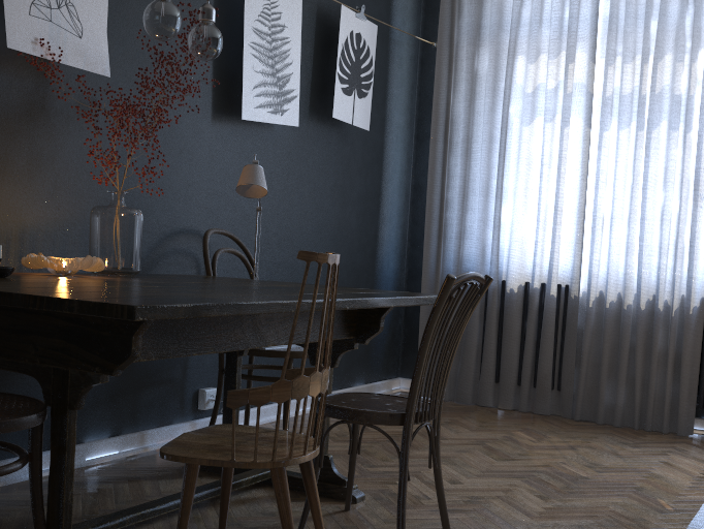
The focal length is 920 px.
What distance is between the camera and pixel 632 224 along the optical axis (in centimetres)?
491

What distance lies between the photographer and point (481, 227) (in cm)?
534

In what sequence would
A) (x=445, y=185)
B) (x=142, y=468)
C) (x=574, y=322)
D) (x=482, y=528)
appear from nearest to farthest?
(x=482, y=528), (x=142, y=468), (x=574, y=322), (x=445, y=185)

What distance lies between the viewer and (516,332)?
5.24m

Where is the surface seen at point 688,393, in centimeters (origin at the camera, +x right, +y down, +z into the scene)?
(174, 67, 477)

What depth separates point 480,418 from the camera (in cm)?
491

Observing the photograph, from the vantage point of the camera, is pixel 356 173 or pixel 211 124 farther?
pixel 356 173

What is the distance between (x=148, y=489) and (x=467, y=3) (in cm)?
353

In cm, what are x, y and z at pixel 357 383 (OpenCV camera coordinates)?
(3, 70, 531)

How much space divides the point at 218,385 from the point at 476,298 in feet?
4.65

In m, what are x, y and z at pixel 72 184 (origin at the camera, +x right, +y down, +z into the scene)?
(-1.00, -0.29, 3.28)

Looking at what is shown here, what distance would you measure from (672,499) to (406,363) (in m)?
2.50

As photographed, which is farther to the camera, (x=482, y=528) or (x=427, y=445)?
(x=427, y=445)

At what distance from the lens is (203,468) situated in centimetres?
339

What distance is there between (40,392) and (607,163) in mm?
3219

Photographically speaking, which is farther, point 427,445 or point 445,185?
point 445,185

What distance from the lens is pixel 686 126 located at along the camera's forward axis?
15.7 feet

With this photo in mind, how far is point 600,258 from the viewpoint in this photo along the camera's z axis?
16.5ft

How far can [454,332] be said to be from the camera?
8.96 feet

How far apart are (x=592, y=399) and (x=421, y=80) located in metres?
2.20

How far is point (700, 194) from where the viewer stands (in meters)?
4.76

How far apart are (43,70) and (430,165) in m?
2.81

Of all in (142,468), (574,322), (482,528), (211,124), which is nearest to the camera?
(482,528)
